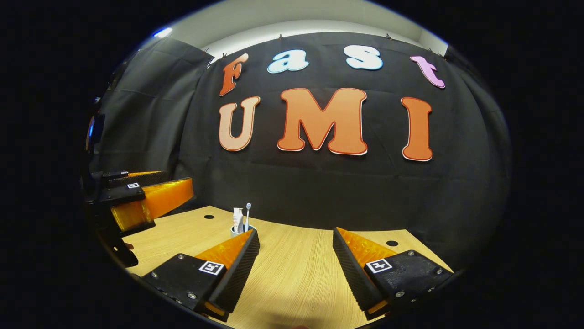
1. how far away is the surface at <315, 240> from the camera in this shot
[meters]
0.496 meters.
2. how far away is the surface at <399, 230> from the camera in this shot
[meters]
0.482 meters.
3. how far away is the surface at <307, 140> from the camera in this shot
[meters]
0.564 meters.
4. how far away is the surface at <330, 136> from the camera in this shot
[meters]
0.529 meters.
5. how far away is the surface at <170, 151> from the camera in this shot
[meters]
0.672 meters.
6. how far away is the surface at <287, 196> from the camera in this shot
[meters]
0.604 meters.
